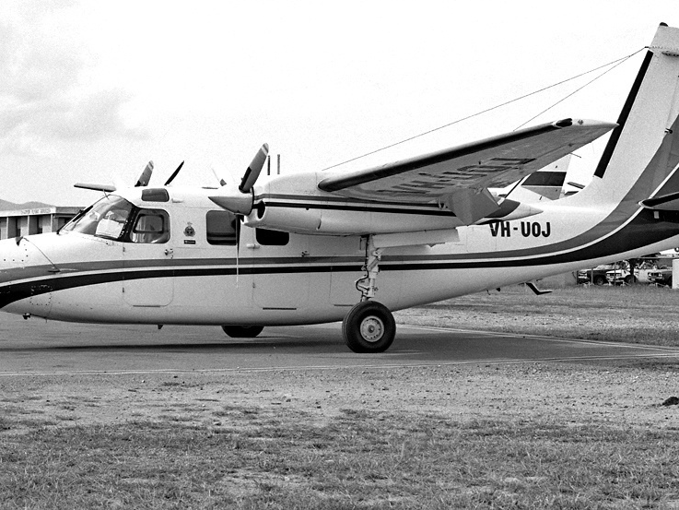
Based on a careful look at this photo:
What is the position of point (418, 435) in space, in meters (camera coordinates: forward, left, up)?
(7.74, -0.64, -1.47)

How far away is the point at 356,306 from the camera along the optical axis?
54.0 feet

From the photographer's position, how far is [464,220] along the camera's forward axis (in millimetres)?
16790

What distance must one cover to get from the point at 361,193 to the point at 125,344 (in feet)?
16.8

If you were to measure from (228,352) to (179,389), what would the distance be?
5152 millimetres

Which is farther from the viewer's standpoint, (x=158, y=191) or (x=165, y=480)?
(x=158, y=191)

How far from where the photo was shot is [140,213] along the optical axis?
1648 centimetres

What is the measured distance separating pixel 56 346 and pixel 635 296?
34.8 m

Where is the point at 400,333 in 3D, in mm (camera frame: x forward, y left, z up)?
(20922, -1336, -1719)

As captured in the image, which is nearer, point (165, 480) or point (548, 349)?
point (165, 480)

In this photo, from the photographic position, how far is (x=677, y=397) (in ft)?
33.1

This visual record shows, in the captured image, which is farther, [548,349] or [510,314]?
[510,314]

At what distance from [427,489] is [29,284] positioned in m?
11.4

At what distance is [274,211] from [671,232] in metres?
8.49

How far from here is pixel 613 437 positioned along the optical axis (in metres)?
7.69

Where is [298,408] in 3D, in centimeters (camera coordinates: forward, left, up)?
(926, 40, -148)

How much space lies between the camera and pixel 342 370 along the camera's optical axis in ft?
43.0

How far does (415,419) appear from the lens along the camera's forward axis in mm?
8634

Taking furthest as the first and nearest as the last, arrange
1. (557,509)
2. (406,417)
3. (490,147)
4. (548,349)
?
(548,349) → (490,147) → (406,417) → (557,509)

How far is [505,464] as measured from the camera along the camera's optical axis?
6637 millimetres

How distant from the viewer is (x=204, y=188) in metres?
17.2

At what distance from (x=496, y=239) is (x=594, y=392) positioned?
7994 millimetres

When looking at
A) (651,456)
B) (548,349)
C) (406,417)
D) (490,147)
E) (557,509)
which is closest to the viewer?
(557,509)
